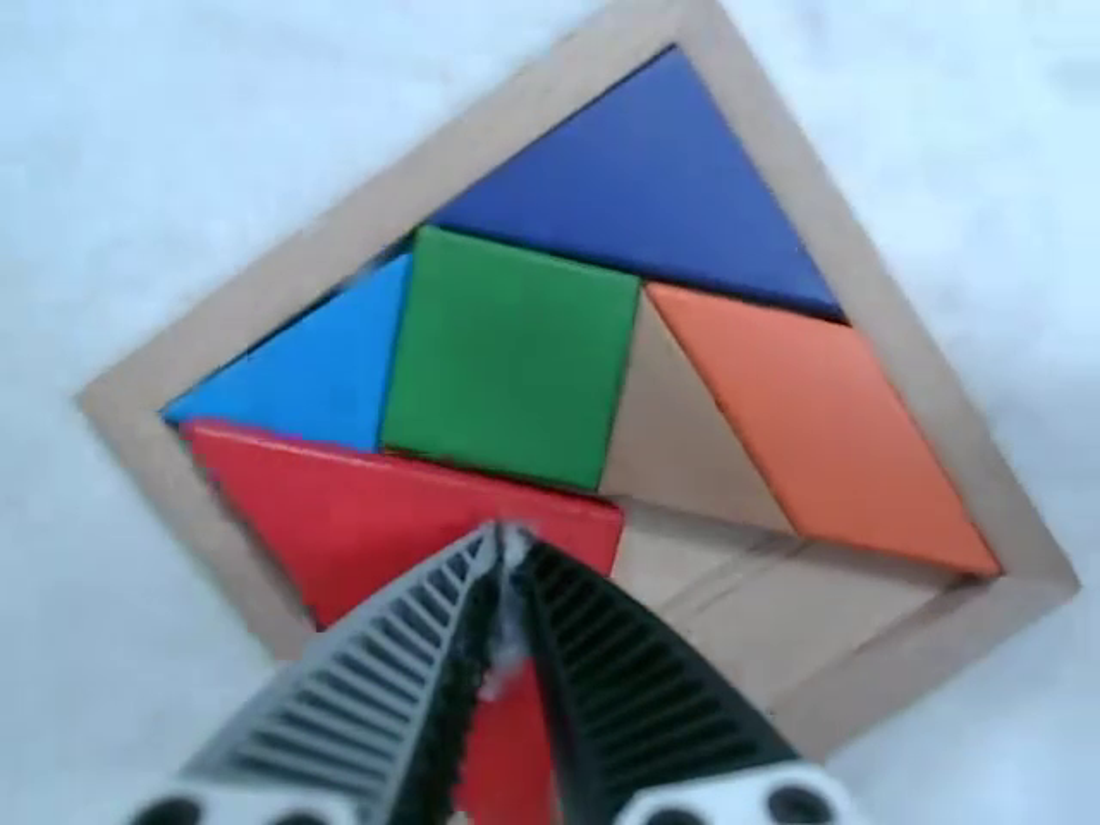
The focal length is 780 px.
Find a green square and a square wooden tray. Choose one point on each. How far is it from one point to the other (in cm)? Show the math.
Green square: pixel (511, 361), depth ≈ 11.5 cm
Square wooden tray: pixel (855, 301), depth ≈ 11.5 cm
Gap in the image plane ≈ 5.1 cm
Depth gap = 11.5 − 11.5 = 0.0 cm
Straight-line distance = √(gap in the image plane² + depth gap²) = √(5.1² + 0.0²) = 5.1 cm
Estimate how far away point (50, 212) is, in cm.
10.9
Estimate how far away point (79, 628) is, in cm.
12.3
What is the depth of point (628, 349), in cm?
11.5
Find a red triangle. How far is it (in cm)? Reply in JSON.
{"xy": [370, 518], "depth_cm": 12.1}
